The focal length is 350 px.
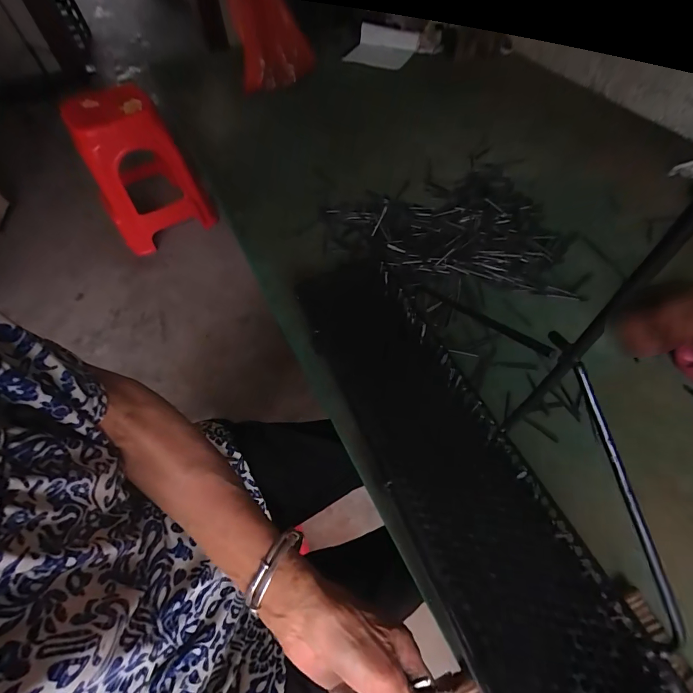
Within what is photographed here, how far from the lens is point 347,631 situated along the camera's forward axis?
0.234 m

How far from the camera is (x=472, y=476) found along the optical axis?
381 mm

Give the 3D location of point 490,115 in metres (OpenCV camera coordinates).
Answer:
(0.253, -0.407, 0.626)

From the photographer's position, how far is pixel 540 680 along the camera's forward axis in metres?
0.286

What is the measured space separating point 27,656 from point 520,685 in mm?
338

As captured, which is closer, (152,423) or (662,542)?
(152,423)

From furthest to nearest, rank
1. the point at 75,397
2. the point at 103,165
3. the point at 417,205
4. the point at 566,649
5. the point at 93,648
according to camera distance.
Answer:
the point at 103,165 → the point at 417,205 → the point at 566,649 → the point at 75,397 → the point at 93,648

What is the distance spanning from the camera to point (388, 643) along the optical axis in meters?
0.245

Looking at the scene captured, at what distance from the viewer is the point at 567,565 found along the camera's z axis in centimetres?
32.9

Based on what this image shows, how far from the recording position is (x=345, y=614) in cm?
24.0

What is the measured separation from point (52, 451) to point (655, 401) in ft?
2.118

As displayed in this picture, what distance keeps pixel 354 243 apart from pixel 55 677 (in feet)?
2.090

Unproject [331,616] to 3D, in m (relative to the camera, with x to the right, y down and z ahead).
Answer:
(-0.010, 0.180, 0.237)

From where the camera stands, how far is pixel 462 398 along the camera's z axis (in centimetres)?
42.2

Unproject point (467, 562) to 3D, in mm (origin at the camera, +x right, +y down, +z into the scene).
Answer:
(114, 204, 334)

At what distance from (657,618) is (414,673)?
10.89 inches

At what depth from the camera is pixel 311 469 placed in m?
0.512

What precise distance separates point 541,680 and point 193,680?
0.290 meters

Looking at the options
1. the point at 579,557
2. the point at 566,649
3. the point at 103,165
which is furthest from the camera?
the point at 103,165

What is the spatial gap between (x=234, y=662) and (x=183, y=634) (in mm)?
85

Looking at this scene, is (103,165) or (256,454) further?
(103,165)

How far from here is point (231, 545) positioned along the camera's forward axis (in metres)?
0.268

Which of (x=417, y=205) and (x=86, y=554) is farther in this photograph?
(x=417, y=205)
